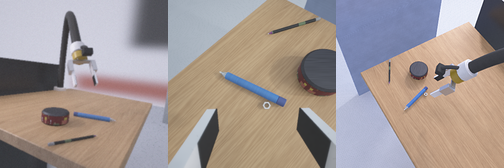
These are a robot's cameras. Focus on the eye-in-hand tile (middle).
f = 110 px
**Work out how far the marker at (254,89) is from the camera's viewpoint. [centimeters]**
21.8 cm.

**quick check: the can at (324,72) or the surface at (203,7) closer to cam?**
The can at (324,72).

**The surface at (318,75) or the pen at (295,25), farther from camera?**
The pen at (295,25).

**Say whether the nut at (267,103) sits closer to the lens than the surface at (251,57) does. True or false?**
True.

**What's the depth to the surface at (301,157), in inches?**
7.4 in.

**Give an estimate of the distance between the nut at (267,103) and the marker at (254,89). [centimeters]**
3.6 cm.

